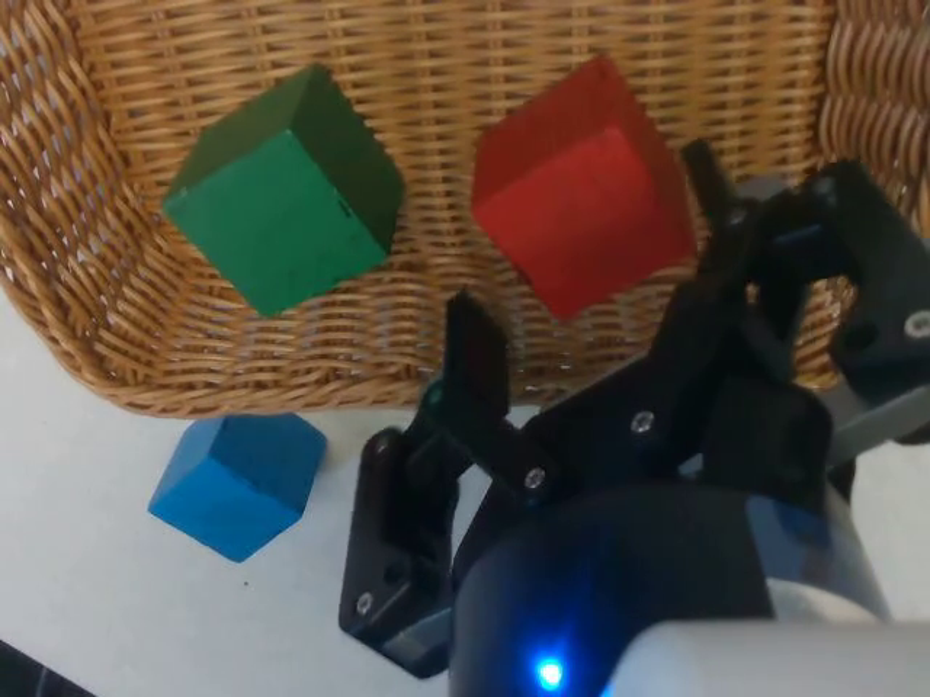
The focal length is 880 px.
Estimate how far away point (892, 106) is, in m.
0.25
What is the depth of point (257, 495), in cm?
36.9
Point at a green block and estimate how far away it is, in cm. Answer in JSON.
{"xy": [285, 192], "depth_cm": 25.8}
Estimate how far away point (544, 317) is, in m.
0.32
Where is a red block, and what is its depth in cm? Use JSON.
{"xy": [579, 196], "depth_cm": 25.0}
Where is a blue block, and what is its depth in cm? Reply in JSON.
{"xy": [237, 479], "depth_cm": 36.4}
